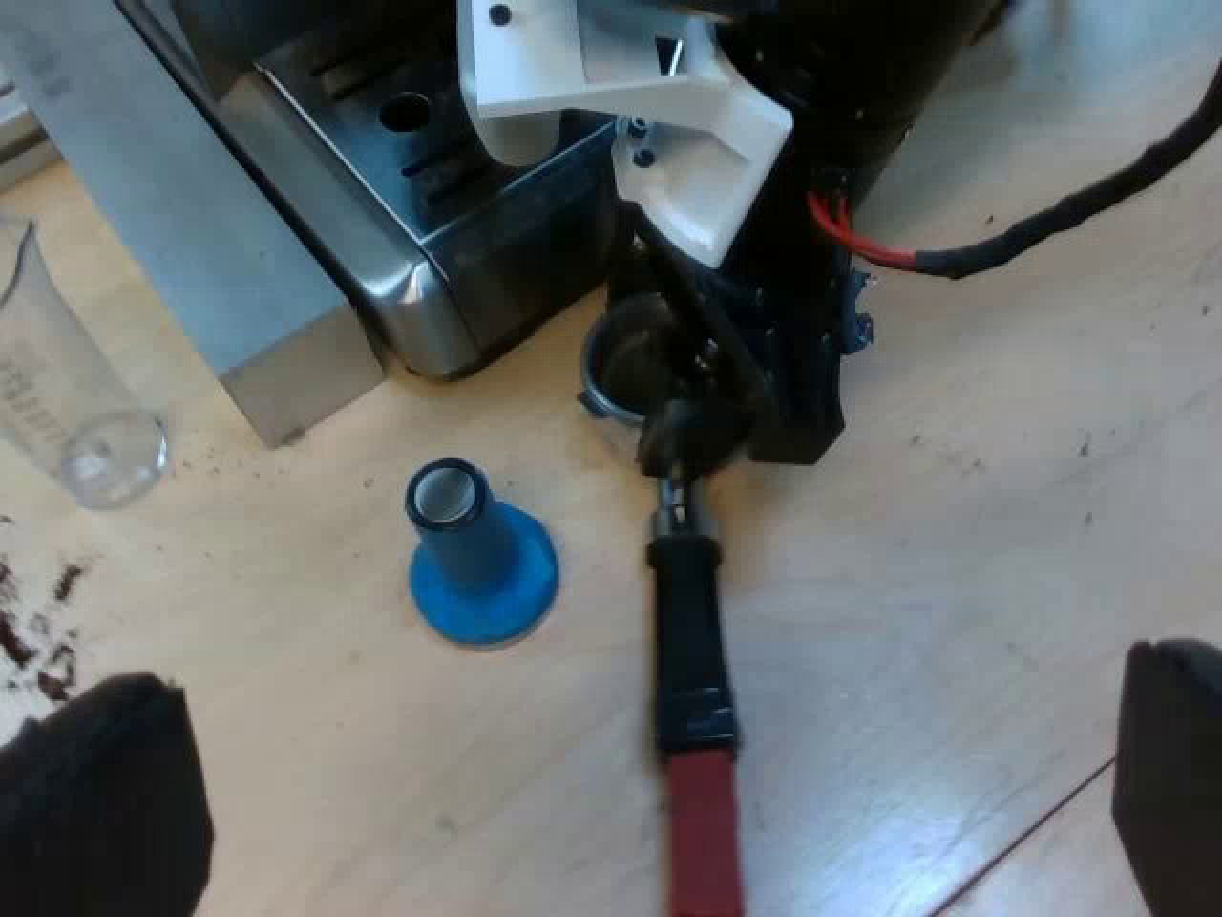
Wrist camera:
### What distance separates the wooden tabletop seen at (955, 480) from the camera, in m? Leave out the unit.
0.407

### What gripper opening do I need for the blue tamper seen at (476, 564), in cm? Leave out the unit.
4.6

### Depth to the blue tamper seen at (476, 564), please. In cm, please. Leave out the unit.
35.7

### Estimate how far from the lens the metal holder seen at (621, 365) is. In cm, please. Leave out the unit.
40.1

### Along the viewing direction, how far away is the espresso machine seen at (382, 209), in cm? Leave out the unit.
40.6

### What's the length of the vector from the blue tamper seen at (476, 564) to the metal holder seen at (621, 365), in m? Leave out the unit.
0.091

